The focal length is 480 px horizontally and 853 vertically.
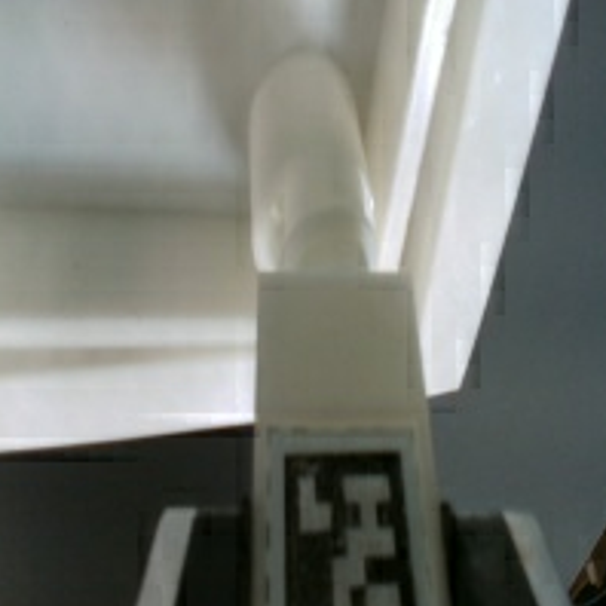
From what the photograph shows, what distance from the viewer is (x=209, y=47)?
0.130 metres

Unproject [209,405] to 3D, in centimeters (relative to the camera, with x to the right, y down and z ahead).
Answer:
(-2.9, 1.8, 15.1)

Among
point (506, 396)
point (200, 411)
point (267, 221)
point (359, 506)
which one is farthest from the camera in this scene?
point (506, 396)

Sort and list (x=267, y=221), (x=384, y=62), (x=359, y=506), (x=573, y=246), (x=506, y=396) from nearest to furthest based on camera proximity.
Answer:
(x=359, y=506) → (x=267, y=221) → (x=384, y=62) → (x=573, y=246) → (x=506, y=396)

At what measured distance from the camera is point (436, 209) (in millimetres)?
130

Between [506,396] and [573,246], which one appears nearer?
[573,246]

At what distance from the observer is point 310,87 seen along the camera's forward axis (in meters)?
0.126

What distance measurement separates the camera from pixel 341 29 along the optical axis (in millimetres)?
132

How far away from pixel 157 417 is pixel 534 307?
14.7 cm

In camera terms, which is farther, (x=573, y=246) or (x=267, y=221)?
(x=573, y=246)

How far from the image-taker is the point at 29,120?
13.4 cm

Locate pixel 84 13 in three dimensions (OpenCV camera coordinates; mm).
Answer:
(-55, -41, 123)

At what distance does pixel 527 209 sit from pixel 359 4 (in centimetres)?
8.2

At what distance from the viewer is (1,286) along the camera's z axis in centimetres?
13.5

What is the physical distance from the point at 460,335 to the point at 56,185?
0.409 feet

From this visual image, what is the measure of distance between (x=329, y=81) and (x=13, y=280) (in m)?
0.092

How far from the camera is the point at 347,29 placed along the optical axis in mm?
132

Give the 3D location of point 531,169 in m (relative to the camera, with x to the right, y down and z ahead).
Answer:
(0.078, -0.026, 0.164)

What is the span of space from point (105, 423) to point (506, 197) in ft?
0.399

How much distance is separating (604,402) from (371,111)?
16.6 centimetres

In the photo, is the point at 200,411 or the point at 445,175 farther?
the point at 200,411

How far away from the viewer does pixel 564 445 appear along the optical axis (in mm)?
243

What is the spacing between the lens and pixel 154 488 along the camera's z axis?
0.215 meters
